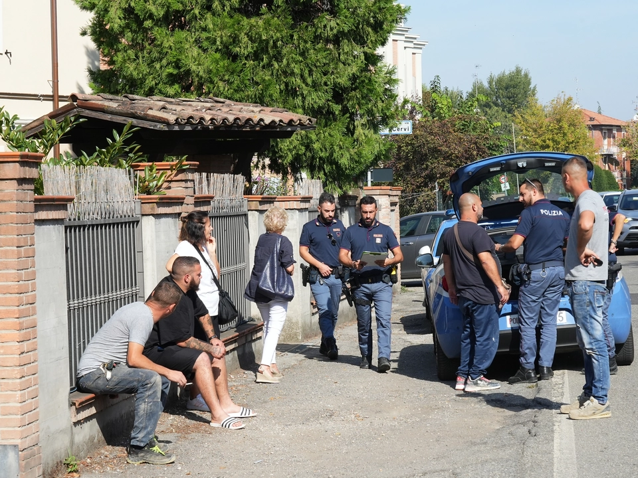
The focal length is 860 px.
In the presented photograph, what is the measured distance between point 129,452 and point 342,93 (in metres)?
10.2

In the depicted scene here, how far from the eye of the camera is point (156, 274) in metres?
7.76

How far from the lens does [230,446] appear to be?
6.65 m

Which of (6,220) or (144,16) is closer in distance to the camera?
(6,220)

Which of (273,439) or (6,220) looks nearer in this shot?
(6,220)

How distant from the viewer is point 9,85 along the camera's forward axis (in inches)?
644

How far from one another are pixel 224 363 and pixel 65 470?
1.88 meters

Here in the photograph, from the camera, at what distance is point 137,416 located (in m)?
6.15

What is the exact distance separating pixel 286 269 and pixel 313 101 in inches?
242

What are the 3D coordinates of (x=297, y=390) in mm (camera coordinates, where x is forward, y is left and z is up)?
(8646, 217, -1523)

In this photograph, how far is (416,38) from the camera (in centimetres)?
5620

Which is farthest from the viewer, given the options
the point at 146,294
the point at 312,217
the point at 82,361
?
the point at 312,217

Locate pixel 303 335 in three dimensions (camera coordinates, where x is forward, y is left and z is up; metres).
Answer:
(12.12, 0.22, -1.36)

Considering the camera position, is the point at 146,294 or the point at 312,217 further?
the point at 312,217

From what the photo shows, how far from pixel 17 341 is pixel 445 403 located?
4149 millimetres

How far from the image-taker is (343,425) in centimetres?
720

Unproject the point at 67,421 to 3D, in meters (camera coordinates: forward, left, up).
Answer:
(5.92, 1.74, -1.26)

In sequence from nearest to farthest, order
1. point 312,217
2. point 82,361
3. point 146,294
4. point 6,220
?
point 6,220 → point 82,361 → point 146,294 → point 312,217

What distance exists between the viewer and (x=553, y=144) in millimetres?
68353

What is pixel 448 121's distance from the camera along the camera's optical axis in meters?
30.3

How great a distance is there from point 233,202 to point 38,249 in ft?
15.7

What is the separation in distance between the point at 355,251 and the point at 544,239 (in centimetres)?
208

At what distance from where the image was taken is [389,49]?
2069 inches
